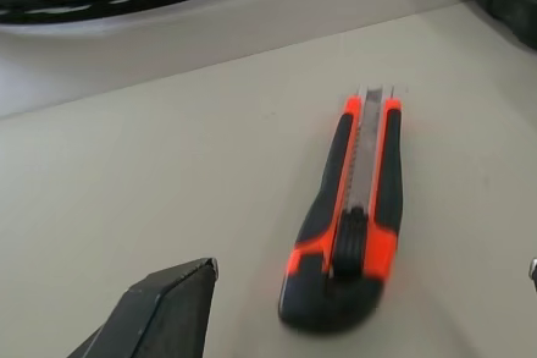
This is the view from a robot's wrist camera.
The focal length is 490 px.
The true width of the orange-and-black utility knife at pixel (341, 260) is 3 cm.
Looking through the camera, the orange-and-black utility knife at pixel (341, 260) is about 14 cm away.
